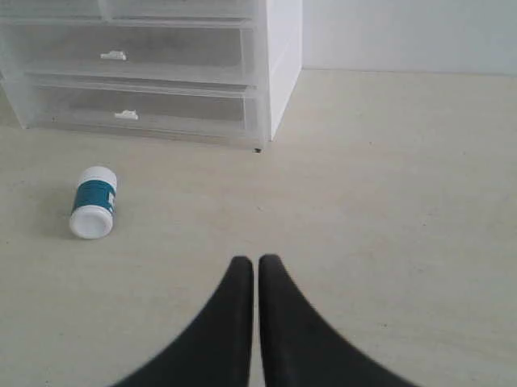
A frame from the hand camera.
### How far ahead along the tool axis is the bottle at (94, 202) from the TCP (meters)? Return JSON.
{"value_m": 0.230}

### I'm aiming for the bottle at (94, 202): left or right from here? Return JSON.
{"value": "left"}

